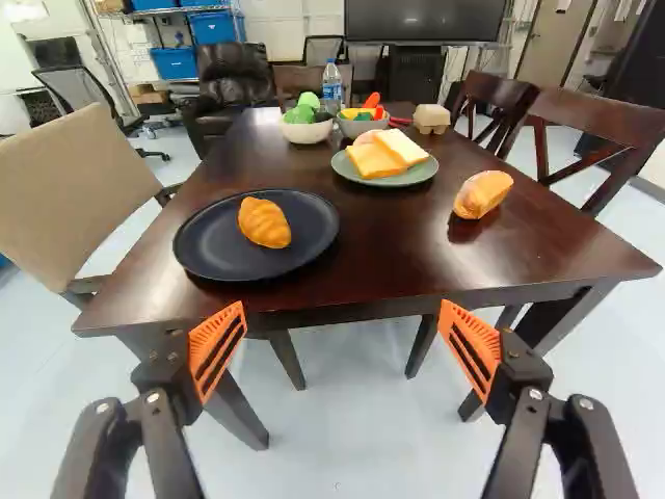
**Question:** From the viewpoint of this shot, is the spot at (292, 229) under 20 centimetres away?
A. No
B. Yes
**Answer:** A

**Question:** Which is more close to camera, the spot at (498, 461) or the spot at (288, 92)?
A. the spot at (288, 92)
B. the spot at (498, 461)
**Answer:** B

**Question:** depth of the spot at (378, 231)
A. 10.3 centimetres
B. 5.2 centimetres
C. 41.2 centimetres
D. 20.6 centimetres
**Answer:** C

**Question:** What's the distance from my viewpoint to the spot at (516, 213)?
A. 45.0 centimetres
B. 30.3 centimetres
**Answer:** A

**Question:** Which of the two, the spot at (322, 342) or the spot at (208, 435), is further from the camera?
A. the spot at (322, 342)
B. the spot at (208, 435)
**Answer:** A

